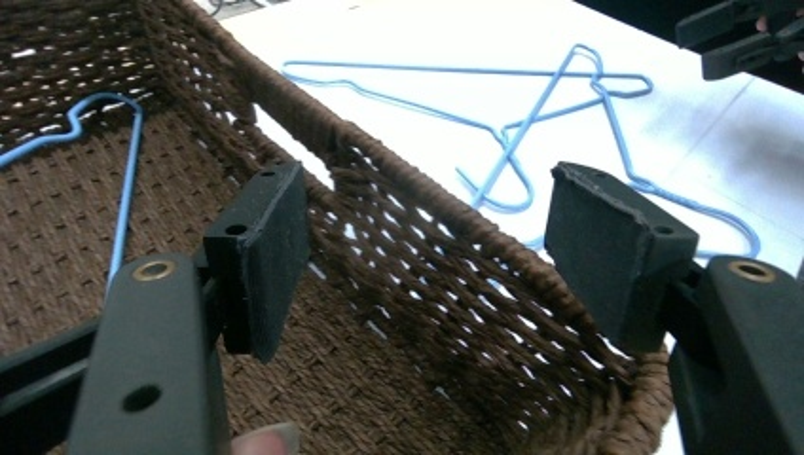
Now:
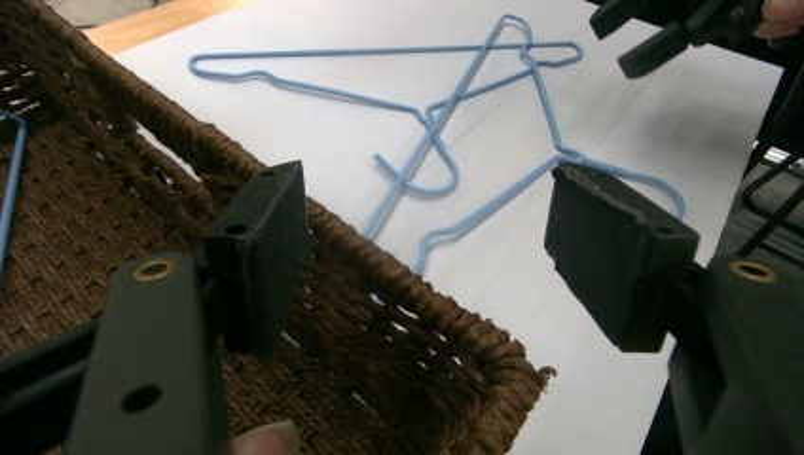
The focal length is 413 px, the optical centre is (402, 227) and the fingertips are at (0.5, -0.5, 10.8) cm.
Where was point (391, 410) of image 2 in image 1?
[479, 406]
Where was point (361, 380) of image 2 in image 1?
[454, 374]
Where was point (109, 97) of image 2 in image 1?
[246, 92]
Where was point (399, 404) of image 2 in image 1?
[494, 399]
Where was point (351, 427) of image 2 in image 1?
[438, 418]
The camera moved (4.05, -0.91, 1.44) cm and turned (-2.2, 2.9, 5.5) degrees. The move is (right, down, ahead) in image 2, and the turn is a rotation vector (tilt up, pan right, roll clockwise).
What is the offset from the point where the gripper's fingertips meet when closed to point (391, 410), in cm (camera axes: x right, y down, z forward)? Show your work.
In image 1: (479, 406)
Lens distortion: small
Without the rotation = (479, 406) rotated by (2.2, -2.9, -5.5) degrees = (472, 379)
Shift in x = 472 - 391 = 81 px
Pixels from centre = 472 - 402 = 70 px
Depth = (focal length * move right - pixels from centre * move ahead) / shift = (413 * 4.05 - 70 * 1.44) / 81 = (1672.65 - 100.8) / 81 = 1571.85 / 81 = 19.4 cm
Right of the camera = (x - centre x) * depth / focal length = (391 - 402) * 19.4 / 413 = -0.5 cm
Down from the camera = (y - centre y) * depth / focal length = (410 - 227) * 19.4 / 413 = 8.6 cm
From the fingertips = (right, down, depth) - fingertips = (-0.5, 8.6, 19.4) - (0.5, -0.5, 10.8) = (-1.0, 9.1, 8.6) cm
Would closing now pinch that exact spot? no
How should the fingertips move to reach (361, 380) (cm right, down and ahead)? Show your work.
In image 1: (454, 374)
Lens distortion: small
Without the rotation = (454, 374) rotated by (2.2, -2.9, -5.5) degrees = (445, 351)
Shift in x = 445 - 361 = 84 px
Pixels from centre = 445 - 402 = 43 px
Depth = (focal length * move right - pixels from centre * move ahead) / shift = (413 * 4.05 - 43 * 1.44) / 84 = (1672.65 - 61.92) / 84 = 1610.73 / 84 = 19.2 cm
Right of the camera = (x - centre x) * depth / focal length = (361 - 402) * 19.2 / 413 = -1.9 cm
Down from the camera = (y - centre y) * depth / focal length = (380 - 227) * 19.2 / 413 = 7.1 cm
From the fingertips = (right, down, depth) - fingertips = (-1.9, 7.1, 19.2) - (0.5, -0.5, 10.8) = (-2.4, 7.6, 8.4) cm
Would closing now pinch that exact spot? no
